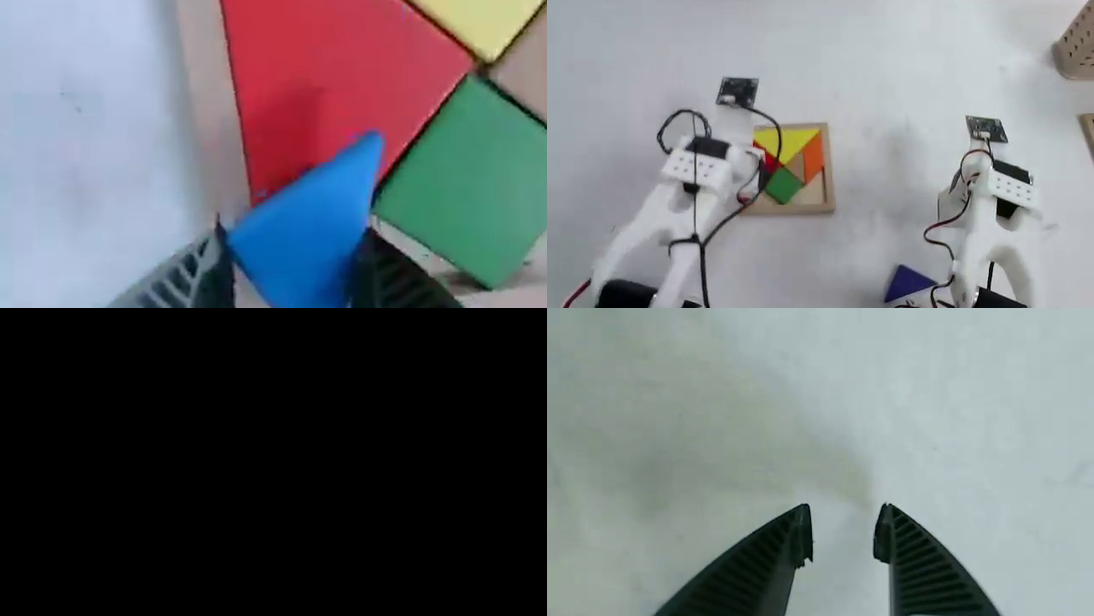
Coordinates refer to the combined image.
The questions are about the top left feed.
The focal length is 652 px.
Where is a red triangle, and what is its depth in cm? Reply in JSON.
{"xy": [311, 45], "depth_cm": 13.1}
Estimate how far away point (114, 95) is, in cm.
14.2
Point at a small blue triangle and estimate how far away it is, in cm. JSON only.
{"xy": [306, 240], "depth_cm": 11.5}
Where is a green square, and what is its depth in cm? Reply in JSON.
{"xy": [479, 181], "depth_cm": 13.8}
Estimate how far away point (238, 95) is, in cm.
13.4
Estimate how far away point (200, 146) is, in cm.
13.7
